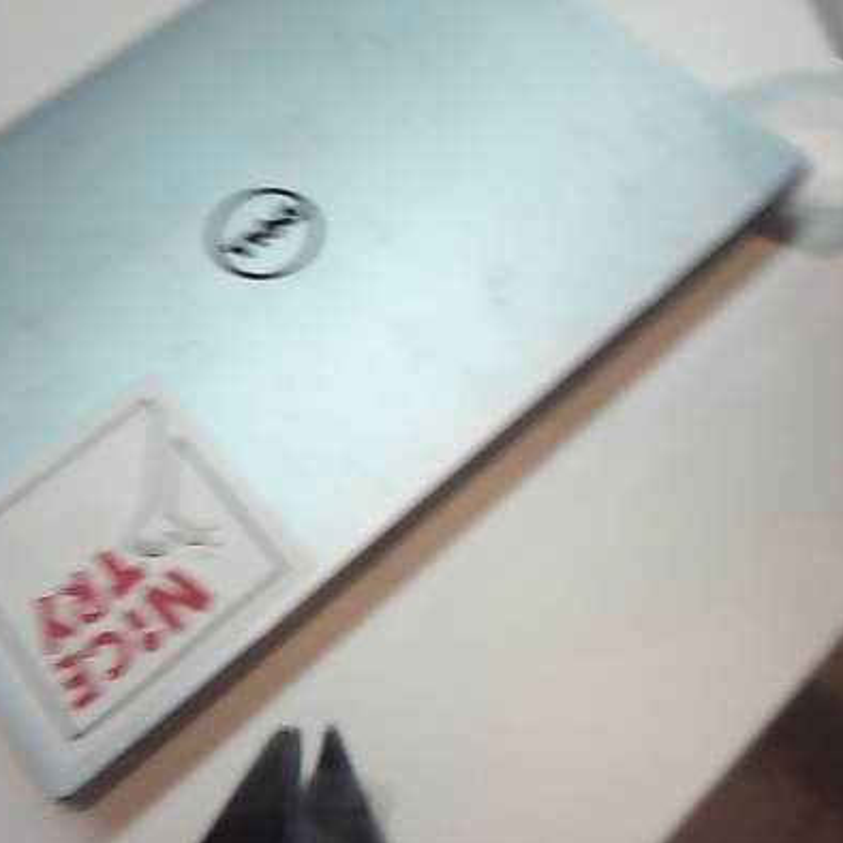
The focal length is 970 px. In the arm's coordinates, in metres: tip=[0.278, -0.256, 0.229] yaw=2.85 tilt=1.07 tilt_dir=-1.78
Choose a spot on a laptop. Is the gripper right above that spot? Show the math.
Laptop: pixel (155, 358)
Spot straight below the gripper: below the picture
Gap right in the picture ≈ -0.101 m
Gap up in the picture ≈ 0.162 m
Picture right, in the arm's axes = (cos(yaw), sin(yaw)) = (cos(2.85), sin(2.85)) = (-0.958, 0.287)
Picture up, in the arm's axes = (-sin(yaw), cos(yaw)) = (-0.287, -0.958)
Move = gap right × picture right + gap up × picture up = -0.101 × (-0.958, 0.287) + 0.162 × (-0.287, -0.958) = (0.050, -0.184) m
Goal = tip + move = (0.278, -0.256) + (0.050, -0.184) = (0.328, -0.440) m
Distance to move = √(0.050² + (-0.184)²) = 0.191 m
Lined up (within 0.02 m)? 0.191 ≥ 0.02, so no
